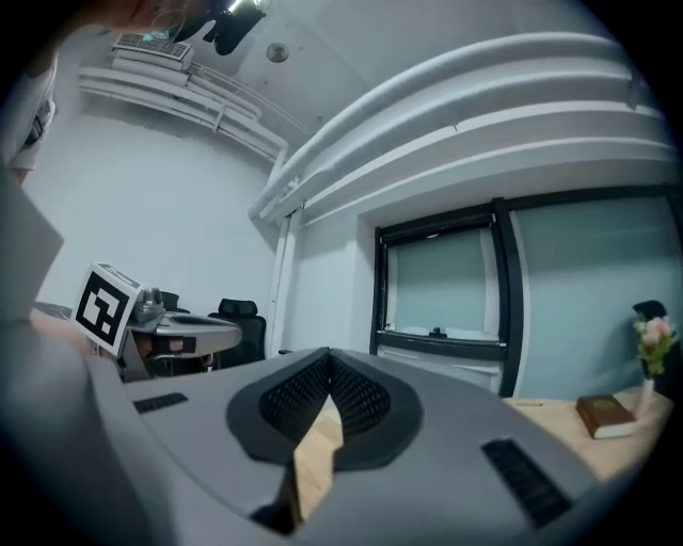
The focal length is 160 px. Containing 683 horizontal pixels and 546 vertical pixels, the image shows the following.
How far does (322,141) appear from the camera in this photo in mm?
762

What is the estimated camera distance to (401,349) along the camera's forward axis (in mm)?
1026

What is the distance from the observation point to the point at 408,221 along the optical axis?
1.187 metres

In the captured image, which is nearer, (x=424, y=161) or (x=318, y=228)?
(x=424, y=161)

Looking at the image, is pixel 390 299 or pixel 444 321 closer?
pixel 444 321

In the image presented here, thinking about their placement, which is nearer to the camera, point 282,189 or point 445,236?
point 445,236

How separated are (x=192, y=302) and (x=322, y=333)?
47.68 inches

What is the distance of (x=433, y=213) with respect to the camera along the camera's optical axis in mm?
1040

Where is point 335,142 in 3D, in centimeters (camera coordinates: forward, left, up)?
(77.1, 1.7, 73.4)

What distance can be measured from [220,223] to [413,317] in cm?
193.5

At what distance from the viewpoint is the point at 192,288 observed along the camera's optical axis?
116.1 cm

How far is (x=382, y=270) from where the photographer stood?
1.240 m

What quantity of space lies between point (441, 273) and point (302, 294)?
3.791 ft

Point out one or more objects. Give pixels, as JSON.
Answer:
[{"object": "brown book", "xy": [604, 415]}]

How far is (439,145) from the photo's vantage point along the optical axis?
2.305 ft

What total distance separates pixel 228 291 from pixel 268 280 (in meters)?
0.435

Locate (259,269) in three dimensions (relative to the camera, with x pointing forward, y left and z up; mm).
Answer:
(1650, 856, 25)

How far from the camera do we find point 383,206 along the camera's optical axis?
1038 mm
